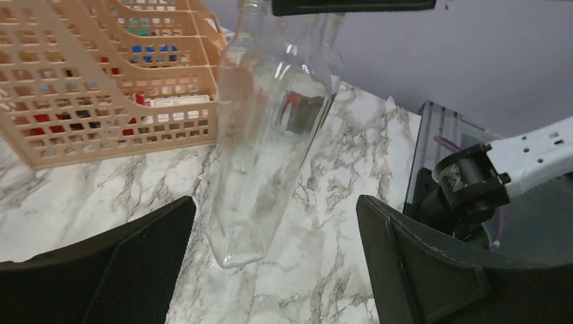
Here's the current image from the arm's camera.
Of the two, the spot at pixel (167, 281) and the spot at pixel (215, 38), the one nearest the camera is the spot at pixel (167, 281).
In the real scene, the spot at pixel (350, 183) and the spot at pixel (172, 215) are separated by 40.1 centimetres, point to point.
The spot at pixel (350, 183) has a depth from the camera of 49.3 centimetres.
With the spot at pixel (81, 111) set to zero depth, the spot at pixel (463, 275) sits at -30.5 centimetres.
